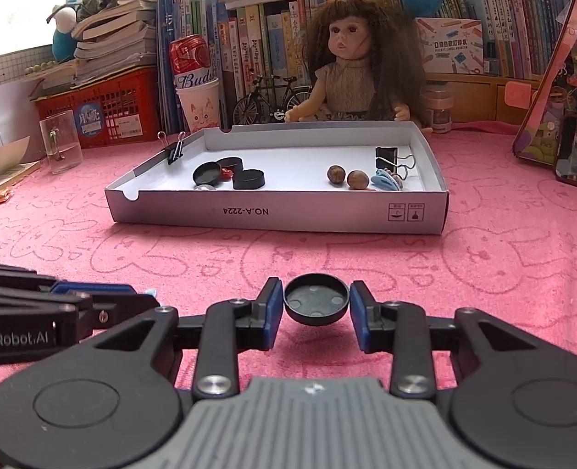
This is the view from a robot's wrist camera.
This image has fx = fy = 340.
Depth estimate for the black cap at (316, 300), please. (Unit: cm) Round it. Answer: about 16 cm
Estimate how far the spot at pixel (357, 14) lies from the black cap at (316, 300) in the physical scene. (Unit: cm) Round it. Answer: about 41 cm
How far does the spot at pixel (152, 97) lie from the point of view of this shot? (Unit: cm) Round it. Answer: about 60 cm
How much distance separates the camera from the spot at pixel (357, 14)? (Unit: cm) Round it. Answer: about 39 cm
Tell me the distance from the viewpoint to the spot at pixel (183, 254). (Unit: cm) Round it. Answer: about 25 cm
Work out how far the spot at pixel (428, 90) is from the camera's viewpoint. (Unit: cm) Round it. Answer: about 46 cm
